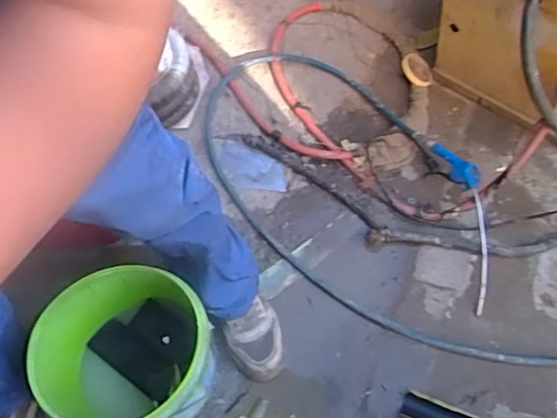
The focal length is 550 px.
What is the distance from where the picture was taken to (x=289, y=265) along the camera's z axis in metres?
1.180

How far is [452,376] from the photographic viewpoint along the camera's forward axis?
1033mm

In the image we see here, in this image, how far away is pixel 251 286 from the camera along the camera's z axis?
1.051 metres

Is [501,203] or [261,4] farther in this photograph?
[261,4]

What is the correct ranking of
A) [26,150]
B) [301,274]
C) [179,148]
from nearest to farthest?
[26,150]
[179,148]
[301,274]

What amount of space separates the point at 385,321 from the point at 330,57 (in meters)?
0.708

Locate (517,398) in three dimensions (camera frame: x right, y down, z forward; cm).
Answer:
(44.5, 35.1, 99.9)

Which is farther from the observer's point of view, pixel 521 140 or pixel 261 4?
pixel 261 4

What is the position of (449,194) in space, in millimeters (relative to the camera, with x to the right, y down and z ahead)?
(383, -34, 1206)

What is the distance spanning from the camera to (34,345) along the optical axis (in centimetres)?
86.7

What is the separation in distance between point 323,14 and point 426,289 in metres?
0.804

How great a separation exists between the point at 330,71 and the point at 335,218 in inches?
16.74

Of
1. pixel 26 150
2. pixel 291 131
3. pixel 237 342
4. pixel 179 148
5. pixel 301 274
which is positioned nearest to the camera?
pixel 26 150

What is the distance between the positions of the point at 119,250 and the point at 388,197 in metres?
0.602

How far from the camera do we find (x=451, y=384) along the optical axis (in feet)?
3.361

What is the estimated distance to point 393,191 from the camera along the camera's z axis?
1235mm

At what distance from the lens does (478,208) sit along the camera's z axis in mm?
1130

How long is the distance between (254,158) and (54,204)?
1007 mm

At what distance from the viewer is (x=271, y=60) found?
1.425 metres

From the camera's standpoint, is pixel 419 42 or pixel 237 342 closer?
pixel 237 342

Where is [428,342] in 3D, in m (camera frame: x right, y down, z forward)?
(0.296, 0.262, 1.074)

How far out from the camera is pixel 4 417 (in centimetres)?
96.8

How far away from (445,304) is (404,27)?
76.1 cm
